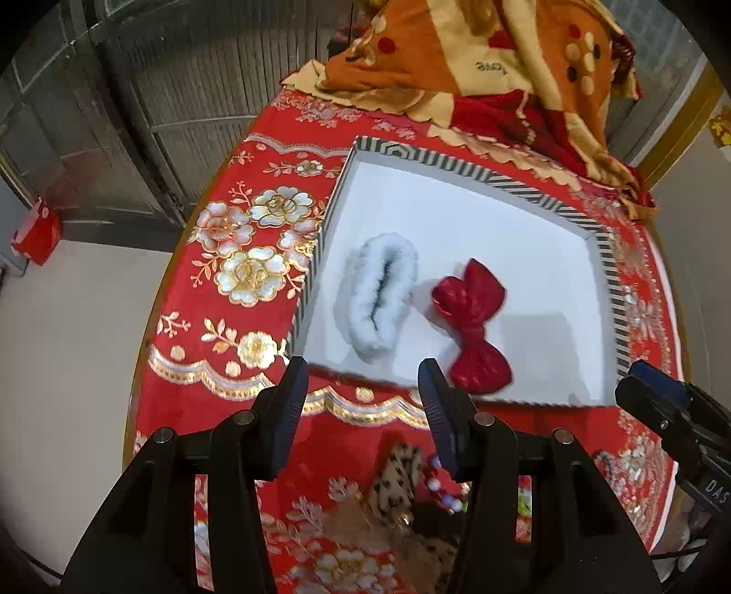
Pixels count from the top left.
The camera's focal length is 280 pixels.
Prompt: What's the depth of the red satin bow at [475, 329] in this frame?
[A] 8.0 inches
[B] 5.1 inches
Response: A

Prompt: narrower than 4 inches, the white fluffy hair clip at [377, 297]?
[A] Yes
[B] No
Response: A

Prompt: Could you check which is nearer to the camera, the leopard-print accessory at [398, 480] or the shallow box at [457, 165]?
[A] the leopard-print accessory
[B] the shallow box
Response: A

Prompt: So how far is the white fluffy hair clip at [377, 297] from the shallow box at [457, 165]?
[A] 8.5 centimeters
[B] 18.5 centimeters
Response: B

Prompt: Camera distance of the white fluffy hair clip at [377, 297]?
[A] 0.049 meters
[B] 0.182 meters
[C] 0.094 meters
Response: B

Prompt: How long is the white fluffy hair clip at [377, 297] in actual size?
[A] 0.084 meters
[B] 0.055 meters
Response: A

